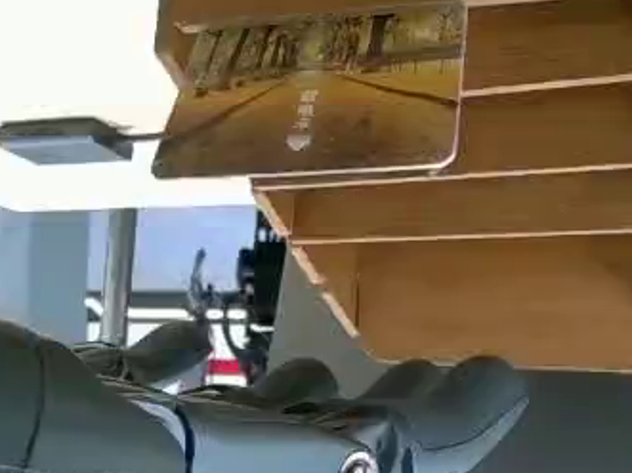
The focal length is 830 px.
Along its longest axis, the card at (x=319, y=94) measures 5.3 cm.
